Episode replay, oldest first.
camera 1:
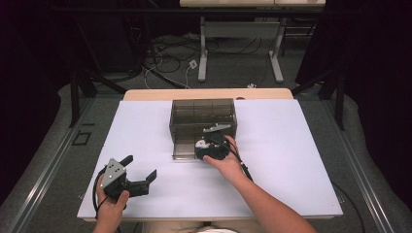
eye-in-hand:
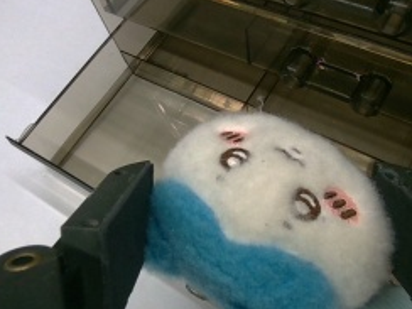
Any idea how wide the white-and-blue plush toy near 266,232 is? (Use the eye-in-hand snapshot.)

approximately 0.054 m

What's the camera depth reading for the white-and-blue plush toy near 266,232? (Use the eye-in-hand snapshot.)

approximately 0.071 m

